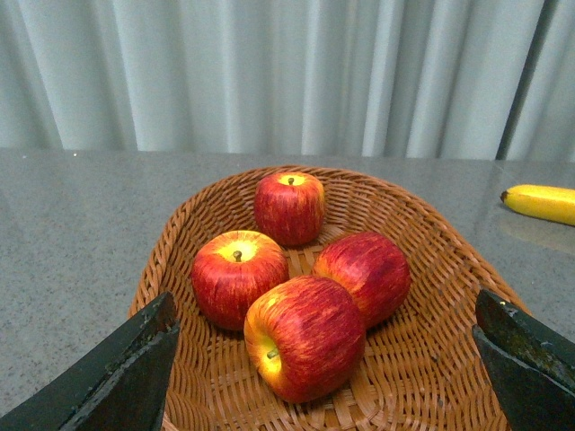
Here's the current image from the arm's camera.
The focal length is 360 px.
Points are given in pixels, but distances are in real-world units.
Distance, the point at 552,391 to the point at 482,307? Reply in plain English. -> My estimate is 2.6 centimeters.
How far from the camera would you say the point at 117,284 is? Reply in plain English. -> Roughly 32.8 centimeters.
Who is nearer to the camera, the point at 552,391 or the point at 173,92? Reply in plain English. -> The point at 552,391 is in front.
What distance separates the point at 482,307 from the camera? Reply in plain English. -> The depth is 9.6 centimeters.
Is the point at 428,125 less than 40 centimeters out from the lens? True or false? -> false
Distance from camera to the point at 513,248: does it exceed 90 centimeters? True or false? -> false
